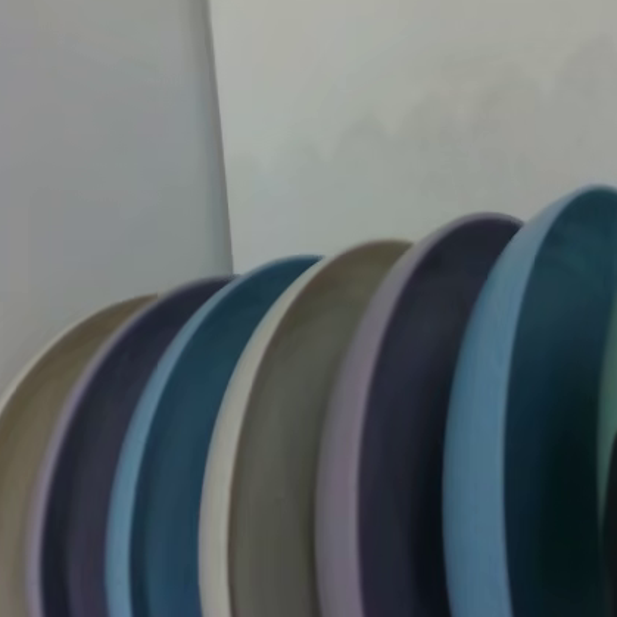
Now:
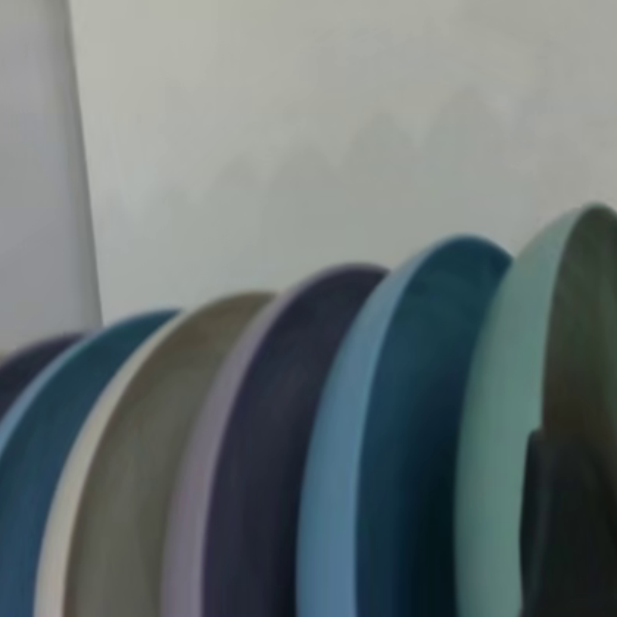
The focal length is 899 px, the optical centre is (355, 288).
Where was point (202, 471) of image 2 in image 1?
[352, 404]
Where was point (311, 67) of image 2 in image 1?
[437, 23]
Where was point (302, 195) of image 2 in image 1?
[426, 150]
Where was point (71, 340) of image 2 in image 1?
[220, 283]
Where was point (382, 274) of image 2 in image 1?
[516, 225]
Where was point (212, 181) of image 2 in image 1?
[338, 137]
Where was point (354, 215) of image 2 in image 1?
[476, 170]
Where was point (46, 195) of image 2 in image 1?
[182, 149]
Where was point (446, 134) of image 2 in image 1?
[573, 90]
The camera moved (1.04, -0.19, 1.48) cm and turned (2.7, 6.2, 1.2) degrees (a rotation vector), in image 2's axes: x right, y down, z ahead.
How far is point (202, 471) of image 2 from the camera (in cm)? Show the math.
Match in image 1: (352, 404)
Lens distortion: small
With the camera's turn undone = (352, 404) rotated by (-2.7, -6.2, -1.2) degrees = (257, 449)
Disparity in x = 257 − 202 = 55 px
Pixels from centre = 257 − 355 = -98 px
Depth = (focal length × move right − pixels from centre × move ahead) / disparity = (899 × 1.04 − (-98) × 1.48) / 55 = (934.96 − (-145.04)) / 55 = 1080 / 55 = 19.6 cm
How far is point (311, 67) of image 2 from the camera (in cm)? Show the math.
Match in image 1: (437, 23)
Lens distortion: small
With the camera's turn undone = (437, 23) rotated by (-2.7, -6.2, -1.2) degrees = (334, 69)
Disparity in x = 334 − 311 = 23 px
Pixels from centre = 334 − 355 = -21 px
Depth = (focal length × move right − pixels from centre × move ahead) / disparity = (899 × 1.04 − (-21) × 1.48) / 23 = (934.96 − (-31.08)) / 23 = 966.04 / 23 = 42.0 cm
